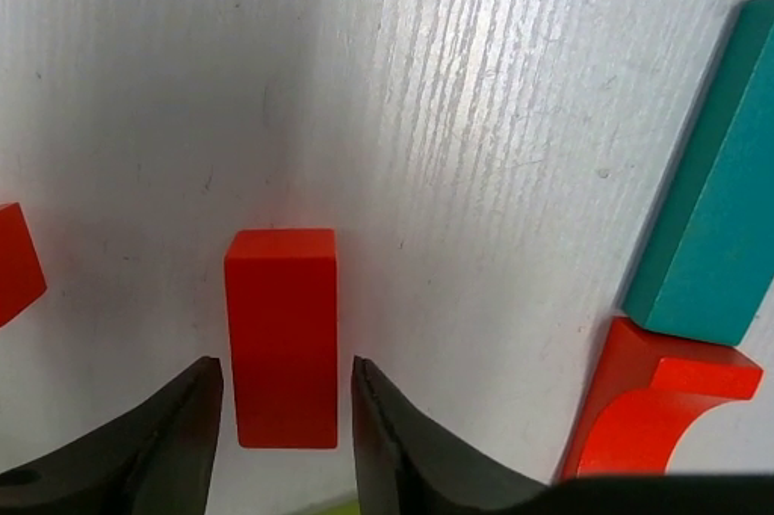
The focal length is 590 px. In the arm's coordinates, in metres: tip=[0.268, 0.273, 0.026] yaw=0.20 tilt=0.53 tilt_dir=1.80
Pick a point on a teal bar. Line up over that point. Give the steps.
Teal bar: pixel (721, 236)
Going straight down, the gripper lands at: (285, 372)
Offset right in the picture ≈ 0.100 m
Offset up in the picture ≈ 0.037 m
Picture right, in the arm's axes = (cos(yaw), sin(yaw)) = (cos(0.20), sin(0.20)) = (0.980, 0.199)
Picture up, in the arm's axes = (-sin(yaw), cos(yaw)) = (-0.199, 0.980)
Move = offset right × picture right + offset up × picture up = 0.100 × (0.980, 0.199) + 0.037 × (-0.199, 0.980) = (0.091, 0.056) m
New position = tip + move = (0.268, 0.273) + (0.091, 0.056) = (0.359, 0.329) m
Length of the move = √(0.091² + 0.056²) = 0.107 m
Lined up to begin with (within 0.02 m)? 0.107 ≥ 0.02, so no
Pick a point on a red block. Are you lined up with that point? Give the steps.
Red block: pixel (281, 271)
Going straight down, the gripper lands at: (285, 372)
Offset right in the picture ≈ 0.000 m
Offset up in the picture ≈ 0.031 m
Picture right, in the arm's axes = (cos(yaw), sin(yaw)) = (cos(0.20), sin(0.20)) = (0.980, 0.199)
Picture up, in the arm's axes = (-sin(yaw), cos(yaw)) = (-0.199, 0.980)
Move = offset right × picture right + offset up × picture up = 0.000 × (0.980, 0.199) + 0.031 × (-0.199, 0.980) = (-0.006, 0.030) m
New position = tip + move = (0.268, 0.273) + (-0.006, 0.030) = (0.262, 0.303) m
Length of the move = √((-0.006)² + 0.030²) = 0.031 m
Lined up (within 0.02 m)? 0.031 ≥ 0.02, so no
